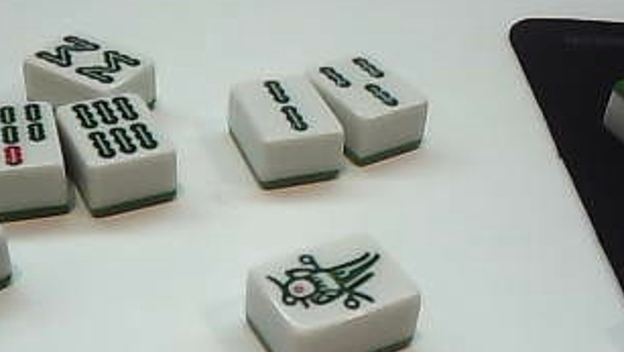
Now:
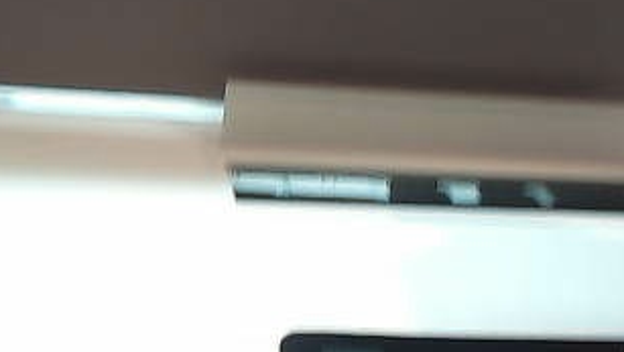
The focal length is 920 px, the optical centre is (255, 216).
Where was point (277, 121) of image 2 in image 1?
out of view
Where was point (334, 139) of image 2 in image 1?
out of view
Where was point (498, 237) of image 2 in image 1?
out of view
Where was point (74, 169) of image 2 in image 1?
out of view
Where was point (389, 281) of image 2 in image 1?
out of view
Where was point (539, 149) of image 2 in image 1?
out of view
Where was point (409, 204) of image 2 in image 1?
out of view
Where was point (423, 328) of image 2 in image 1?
out of view
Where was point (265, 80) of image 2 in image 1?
out of view
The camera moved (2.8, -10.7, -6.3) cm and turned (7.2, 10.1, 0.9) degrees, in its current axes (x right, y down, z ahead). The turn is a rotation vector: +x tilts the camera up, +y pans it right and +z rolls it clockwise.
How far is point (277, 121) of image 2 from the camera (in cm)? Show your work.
Same point in image 1: out of view, so can't triangulate
Depth by eye ≈ 75.1 cm
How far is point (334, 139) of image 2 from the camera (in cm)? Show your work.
Same point in image 1: out of view, so can't triangulate
Depth by eye ≈ 76.8 cm
